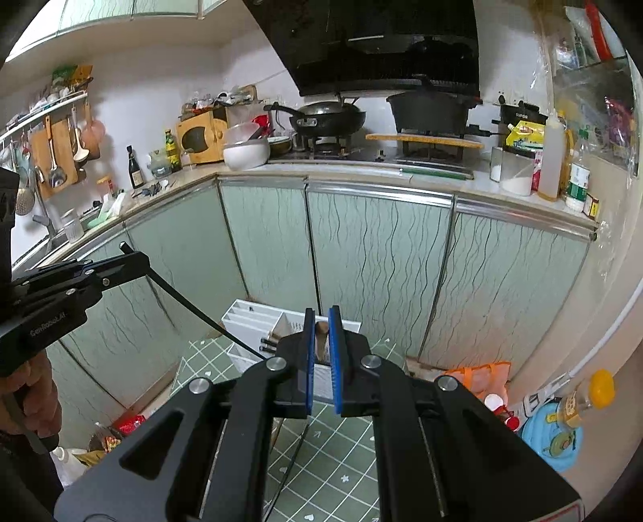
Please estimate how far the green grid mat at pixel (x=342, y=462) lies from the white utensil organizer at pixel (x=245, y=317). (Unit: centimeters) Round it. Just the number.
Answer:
33
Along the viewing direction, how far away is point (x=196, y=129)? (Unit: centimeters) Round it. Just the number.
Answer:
110
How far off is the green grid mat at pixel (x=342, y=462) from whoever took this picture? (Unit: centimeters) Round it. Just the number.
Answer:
33
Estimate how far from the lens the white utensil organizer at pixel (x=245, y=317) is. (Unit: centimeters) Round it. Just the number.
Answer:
42
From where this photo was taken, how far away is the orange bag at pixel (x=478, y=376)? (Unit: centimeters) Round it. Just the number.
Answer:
60
